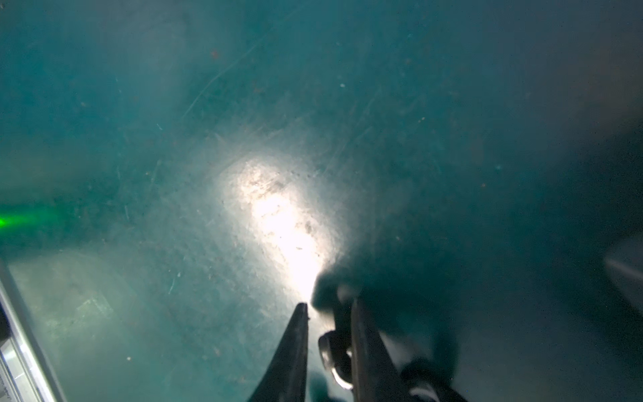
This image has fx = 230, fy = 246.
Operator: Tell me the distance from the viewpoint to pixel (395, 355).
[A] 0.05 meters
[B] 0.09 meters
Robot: [B] 0.09 meters
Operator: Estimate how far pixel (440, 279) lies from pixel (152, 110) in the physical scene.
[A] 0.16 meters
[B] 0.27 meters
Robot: [A] 0.16 meters
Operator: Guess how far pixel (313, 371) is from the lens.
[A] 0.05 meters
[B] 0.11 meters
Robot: [B] 0.11 meters
